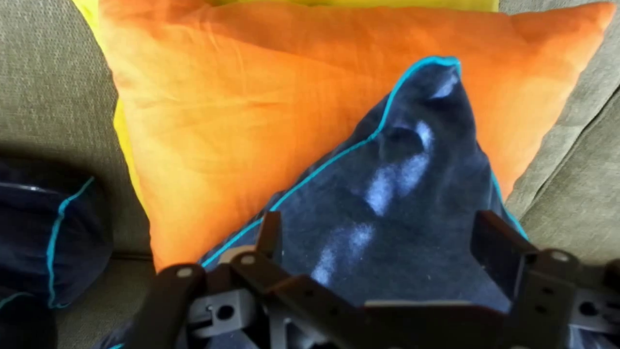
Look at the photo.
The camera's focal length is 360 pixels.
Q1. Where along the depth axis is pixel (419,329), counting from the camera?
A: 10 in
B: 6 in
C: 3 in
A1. C

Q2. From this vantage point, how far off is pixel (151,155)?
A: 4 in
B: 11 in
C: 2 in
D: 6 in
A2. B

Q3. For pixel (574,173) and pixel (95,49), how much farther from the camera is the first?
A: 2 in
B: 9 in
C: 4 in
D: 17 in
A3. B

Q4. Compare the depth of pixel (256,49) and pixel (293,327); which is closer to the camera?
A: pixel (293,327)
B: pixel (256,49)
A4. A

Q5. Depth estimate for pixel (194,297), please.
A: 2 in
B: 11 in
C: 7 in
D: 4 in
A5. D

